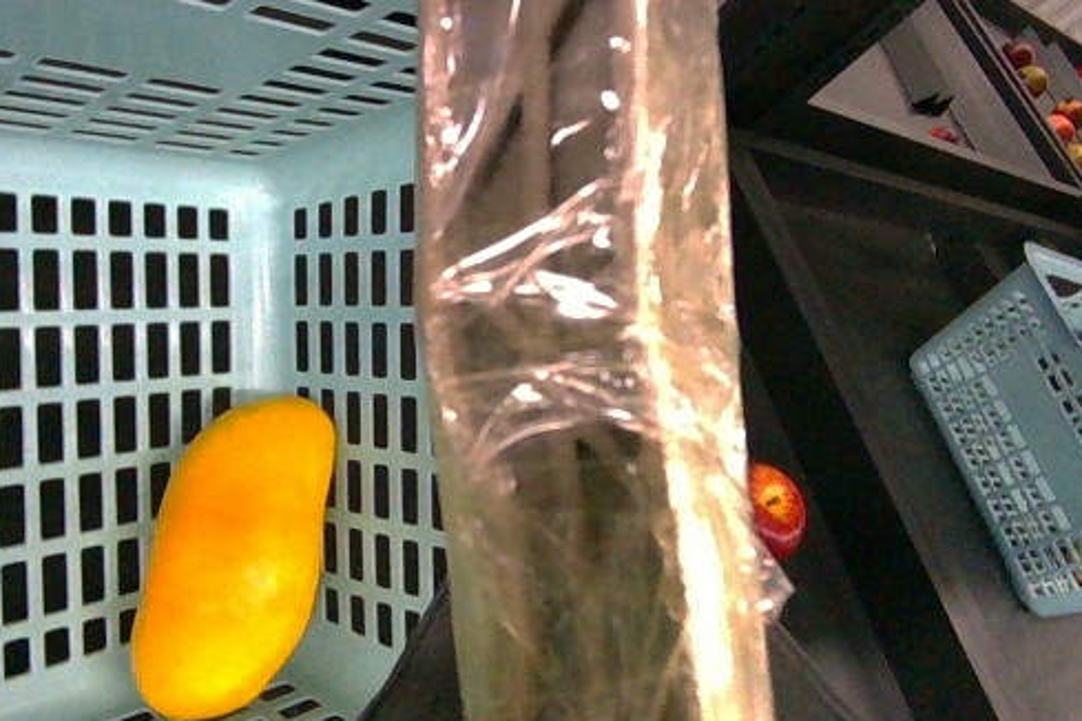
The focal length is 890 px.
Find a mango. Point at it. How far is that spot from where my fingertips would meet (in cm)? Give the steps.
Where the fingertips would meet: pixel (578, 489), depth ≈ 10.2 cm
Mango: pixel (235, 558), depth ≈ 30.1 cm
Ahead = object depth - fingertip depth = 30.1 - 10.2 = 19.9 cm
Right of the fingertips ≈ -9.7 cm
Down from the fingertips ≈ 6.0 cm
Straight-line distance = √(ahead² + right² + down²) = √(19.9² + (-9.7)² + 6.0²) = 22.9 cm
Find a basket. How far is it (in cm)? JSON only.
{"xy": [49, 54], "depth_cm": 23.0}
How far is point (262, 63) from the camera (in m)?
0.250
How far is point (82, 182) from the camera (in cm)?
32.1
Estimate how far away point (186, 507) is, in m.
0.307
